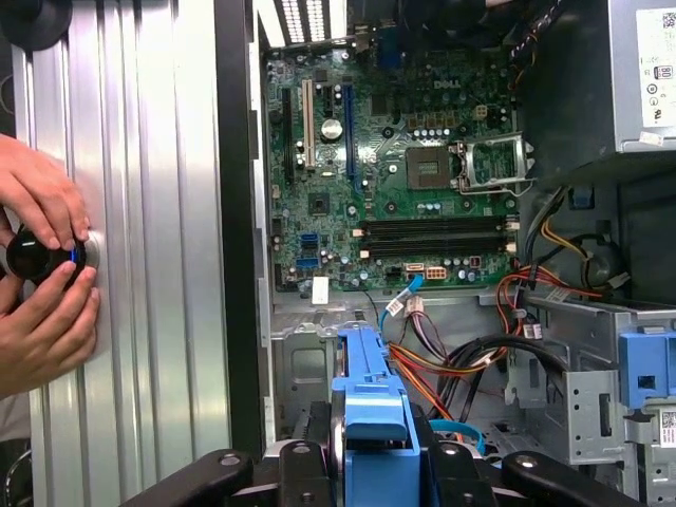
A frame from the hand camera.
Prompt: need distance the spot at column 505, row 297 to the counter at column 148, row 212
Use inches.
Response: Approximately 14.6 inches

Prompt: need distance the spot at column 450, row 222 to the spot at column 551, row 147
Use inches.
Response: Approximately 4.3 inches

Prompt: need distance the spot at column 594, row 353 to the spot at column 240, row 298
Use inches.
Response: Approximately 9.8 inches

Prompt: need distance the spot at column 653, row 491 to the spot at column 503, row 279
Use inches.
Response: Approximately 7.4 inches

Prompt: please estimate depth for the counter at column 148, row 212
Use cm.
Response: Approximately 43.8 centimeters

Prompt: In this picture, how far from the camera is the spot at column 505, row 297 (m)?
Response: Approximately 0.399 meters

